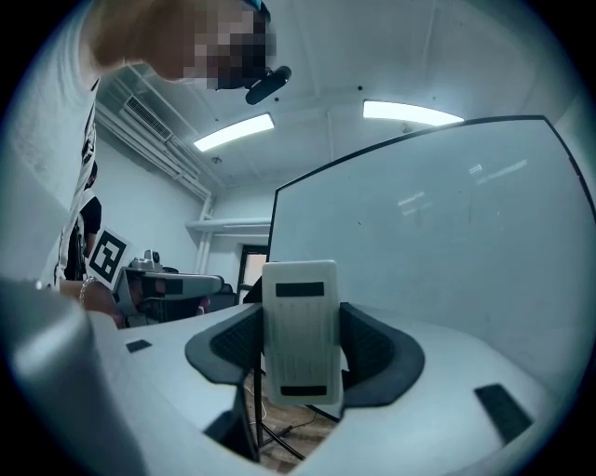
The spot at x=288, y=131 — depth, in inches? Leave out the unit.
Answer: 73.2
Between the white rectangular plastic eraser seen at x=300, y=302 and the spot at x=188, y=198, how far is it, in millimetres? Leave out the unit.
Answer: 3389
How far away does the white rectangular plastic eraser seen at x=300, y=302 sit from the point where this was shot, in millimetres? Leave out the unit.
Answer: 84
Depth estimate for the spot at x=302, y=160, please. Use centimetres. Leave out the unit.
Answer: 240.2
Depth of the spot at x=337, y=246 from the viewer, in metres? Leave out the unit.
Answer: 0.417
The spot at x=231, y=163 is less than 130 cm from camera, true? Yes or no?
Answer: No
